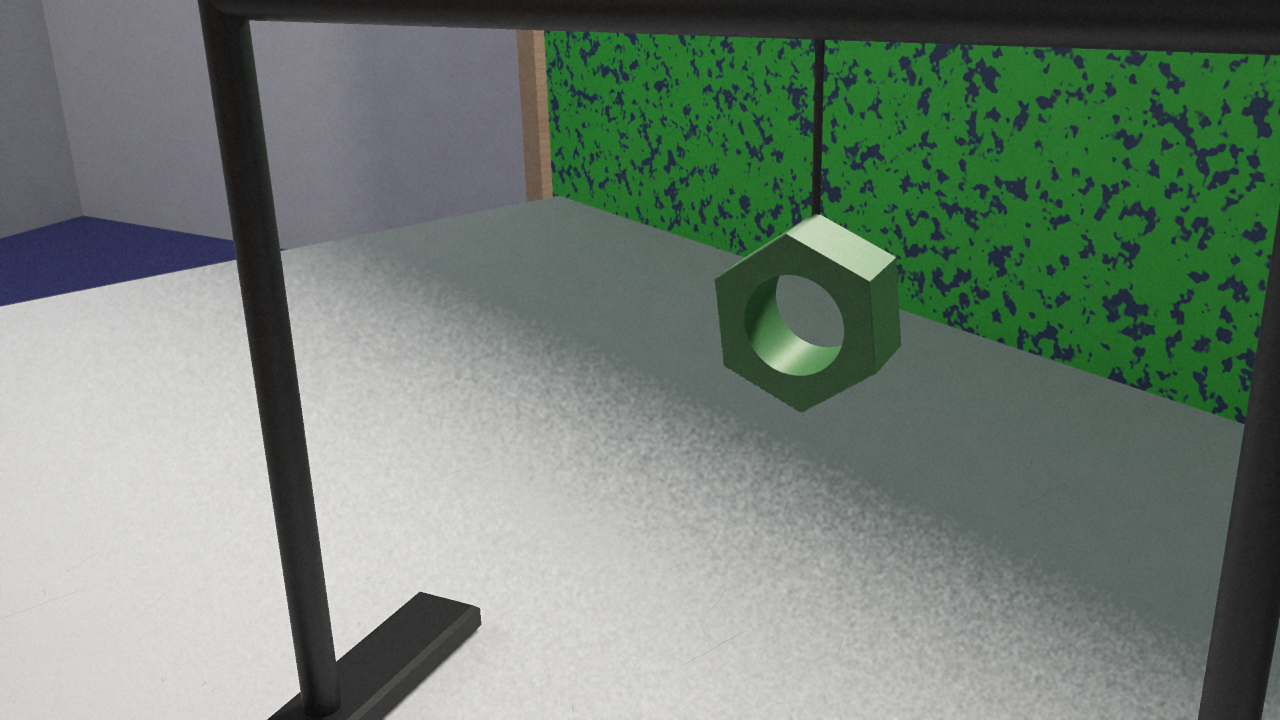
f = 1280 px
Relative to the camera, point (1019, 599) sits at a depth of 53.0 cm.
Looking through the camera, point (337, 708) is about 45.3 cm away.
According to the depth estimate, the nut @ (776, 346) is 31.4 cm from the camera.
